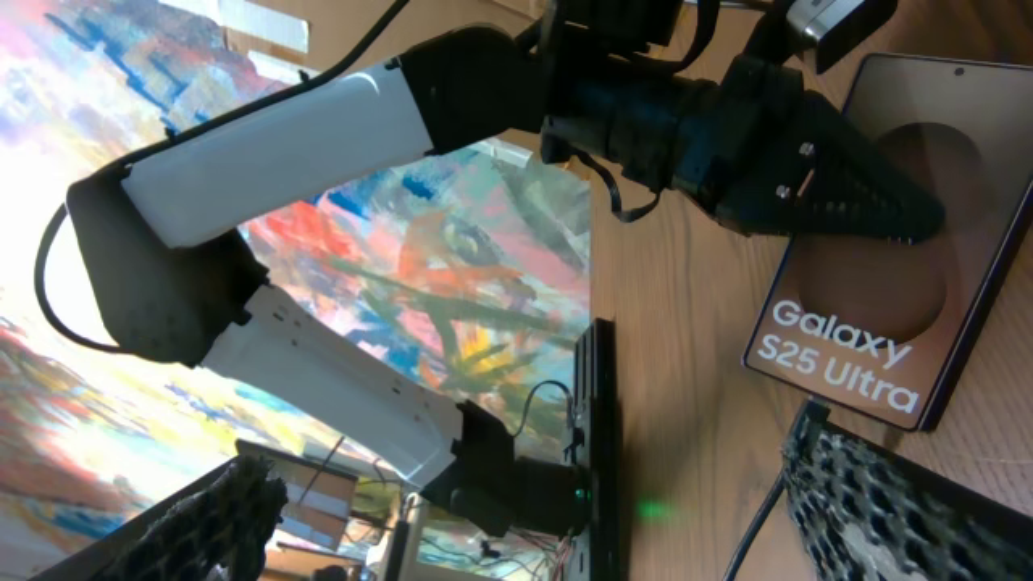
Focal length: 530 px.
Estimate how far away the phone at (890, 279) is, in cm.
24.0
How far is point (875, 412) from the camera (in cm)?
23.7
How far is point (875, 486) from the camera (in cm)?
7.4
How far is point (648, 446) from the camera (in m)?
0.446
